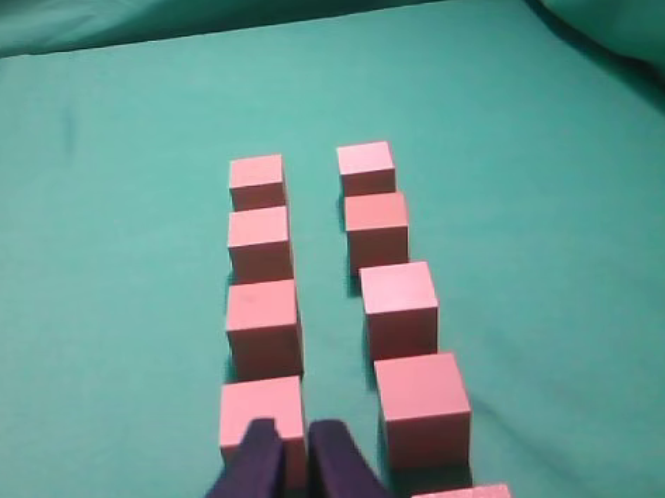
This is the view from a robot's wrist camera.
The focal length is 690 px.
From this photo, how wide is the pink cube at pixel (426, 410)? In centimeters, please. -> 2.9 centimeters
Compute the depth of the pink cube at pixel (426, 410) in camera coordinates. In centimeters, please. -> 23.6 centimeters
